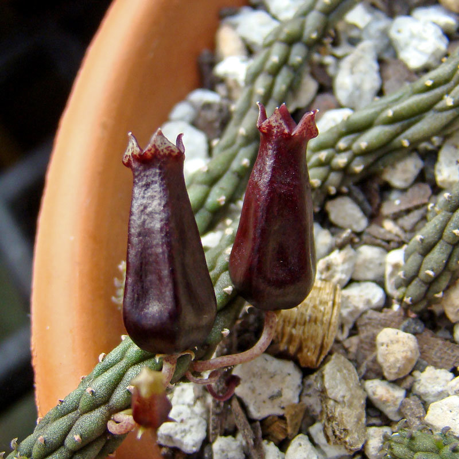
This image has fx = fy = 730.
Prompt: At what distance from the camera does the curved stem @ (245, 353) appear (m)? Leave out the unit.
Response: 0.073

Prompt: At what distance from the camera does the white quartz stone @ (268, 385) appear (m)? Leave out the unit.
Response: 0.083

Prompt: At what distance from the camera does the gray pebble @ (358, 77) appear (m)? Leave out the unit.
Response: 0.101

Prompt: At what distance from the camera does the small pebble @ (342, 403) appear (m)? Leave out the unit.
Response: 0.079

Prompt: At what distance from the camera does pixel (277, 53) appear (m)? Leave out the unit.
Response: 0.098

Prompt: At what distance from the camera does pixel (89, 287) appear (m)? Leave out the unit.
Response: 0.087

